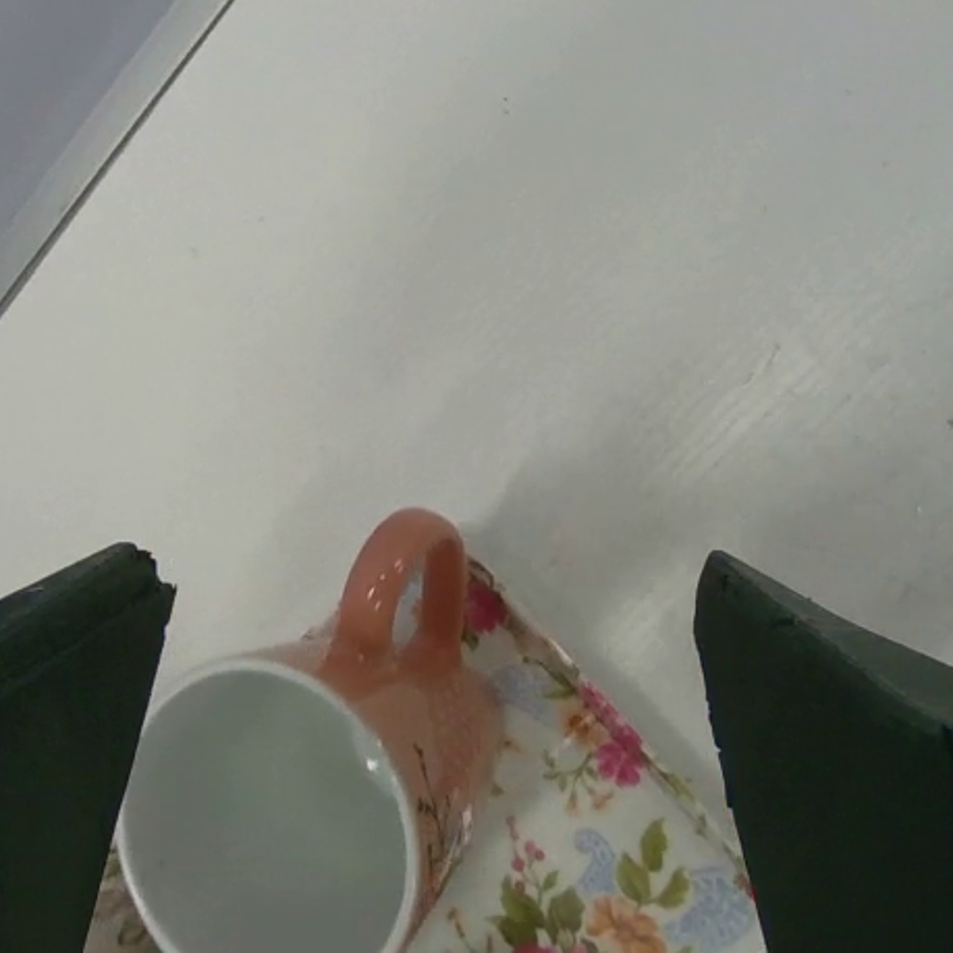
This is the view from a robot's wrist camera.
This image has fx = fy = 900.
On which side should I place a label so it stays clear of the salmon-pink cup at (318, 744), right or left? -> Right
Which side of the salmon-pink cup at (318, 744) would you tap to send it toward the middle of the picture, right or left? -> Left
